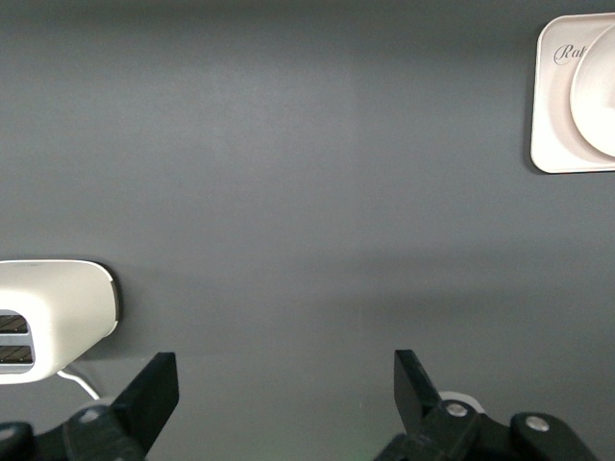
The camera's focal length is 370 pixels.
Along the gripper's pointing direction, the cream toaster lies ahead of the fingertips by 30.5 cm.
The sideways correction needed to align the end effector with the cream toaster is 32.0 cm to the left.
